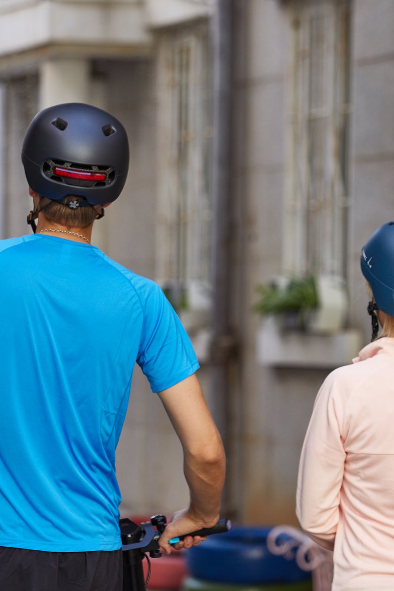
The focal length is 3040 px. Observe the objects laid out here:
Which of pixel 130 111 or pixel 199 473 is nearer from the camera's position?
pixel 199 473

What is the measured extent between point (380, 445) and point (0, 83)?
21.2 metres

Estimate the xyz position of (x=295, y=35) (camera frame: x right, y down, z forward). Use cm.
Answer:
(63, -166, 1939)

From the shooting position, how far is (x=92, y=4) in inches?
880

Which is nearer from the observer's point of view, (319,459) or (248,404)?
(319,459)

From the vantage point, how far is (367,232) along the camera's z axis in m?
17.5

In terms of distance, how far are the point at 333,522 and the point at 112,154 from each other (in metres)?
1.06

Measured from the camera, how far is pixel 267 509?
1950 cm

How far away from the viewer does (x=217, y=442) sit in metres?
7.41

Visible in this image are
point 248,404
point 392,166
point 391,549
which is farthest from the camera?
point 248,404

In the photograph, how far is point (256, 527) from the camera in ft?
55.7

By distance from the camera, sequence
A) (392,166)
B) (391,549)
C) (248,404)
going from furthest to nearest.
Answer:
(248,404), (392,166), (391,549)

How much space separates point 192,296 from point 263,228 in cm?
137

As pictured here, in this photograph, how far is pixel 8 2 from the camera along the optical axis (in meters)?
23.6

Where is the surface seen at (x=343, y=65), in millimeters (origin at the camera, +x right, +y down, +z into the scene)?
(894, -1406, 18547)

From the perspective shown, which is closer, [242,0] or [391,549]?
[391,549]

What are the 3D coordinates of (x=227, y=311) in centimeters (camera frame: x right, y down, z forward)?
(21, 11, 2030)

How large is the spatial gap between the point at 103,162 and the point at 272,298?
11324 mm

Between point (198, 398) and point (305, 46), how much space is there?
39.5 feet

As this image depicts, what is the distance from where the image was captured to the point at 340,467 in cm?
742

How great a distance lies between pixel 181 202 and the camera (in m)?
22.2

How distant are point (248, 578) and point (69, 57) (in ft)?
23.5

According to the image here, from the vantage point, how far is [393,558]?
729cm
